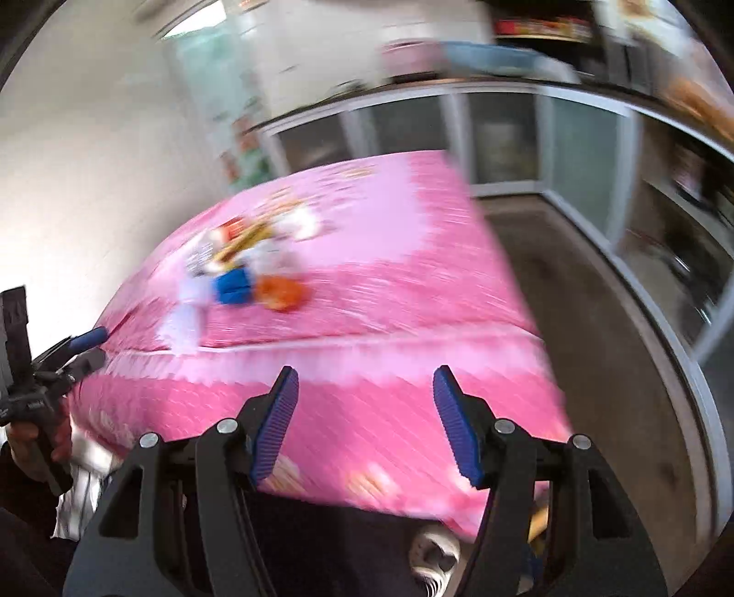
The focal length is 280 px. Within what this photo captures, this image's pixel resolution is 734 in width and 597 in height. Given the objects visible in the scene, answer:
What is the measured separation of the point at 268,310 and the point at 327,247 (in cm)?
13.2

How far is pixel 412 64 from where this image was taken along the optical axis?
3.487 feet

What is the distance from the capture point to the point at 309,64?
1.26 meters

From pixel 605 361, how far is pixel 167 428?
106.2 cm

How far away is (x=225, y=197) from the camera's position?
193.8cm

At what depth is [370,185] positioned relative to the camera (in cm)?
55.6

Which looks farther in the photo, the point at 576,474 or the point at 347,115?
the point at 347,115

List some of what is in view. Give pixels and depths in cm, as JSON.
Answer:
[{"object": "blue wad", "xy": [233, 287], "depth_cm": 33.5}]

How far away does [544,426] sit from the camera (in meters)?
0.18

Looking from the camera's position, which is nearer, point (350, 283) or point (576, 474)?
point (576, 474)

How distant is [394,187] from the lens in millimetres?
523

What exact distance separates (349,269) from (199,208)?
191.4 centimetres

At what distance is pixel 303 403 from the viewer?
221 mm

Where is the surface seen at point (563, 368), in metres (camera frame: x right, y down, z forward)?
(0.594, 0.212, 0.685)

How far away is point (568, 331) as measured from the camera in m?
0.77

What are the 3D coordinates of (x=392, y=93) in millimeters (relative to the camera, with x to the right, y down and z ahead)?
(112, -891, 986)

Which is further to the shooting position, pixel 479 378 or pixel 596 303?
pixel 596 303

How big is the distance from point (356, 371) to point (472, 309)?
0.12 m
